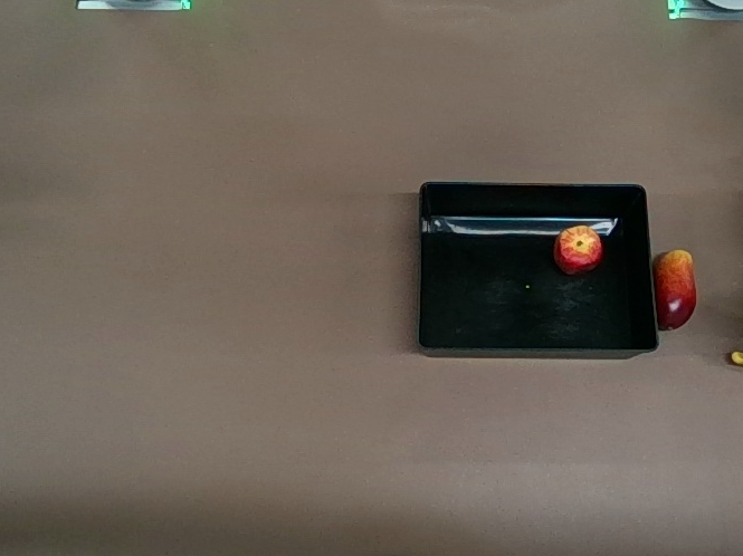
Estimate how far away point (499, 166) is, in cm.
116.2
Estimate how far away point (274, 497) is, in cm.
100.1
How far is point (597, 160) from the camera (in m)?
1.165
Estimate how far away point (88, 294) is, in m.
1.091
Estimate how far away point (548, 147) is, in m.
1.172
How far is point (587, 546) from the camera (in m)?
0.979
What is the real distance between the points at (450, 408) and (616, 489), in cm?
25.2
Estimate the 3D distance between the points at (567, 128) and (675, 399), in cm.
45.4
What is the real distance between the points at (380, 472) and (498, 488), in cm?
16.5
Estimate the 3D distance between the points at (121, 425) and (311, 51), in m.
0.664
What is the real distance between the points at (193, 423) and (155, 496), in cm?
10.6
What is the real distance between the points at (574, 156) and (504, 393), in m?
0.397
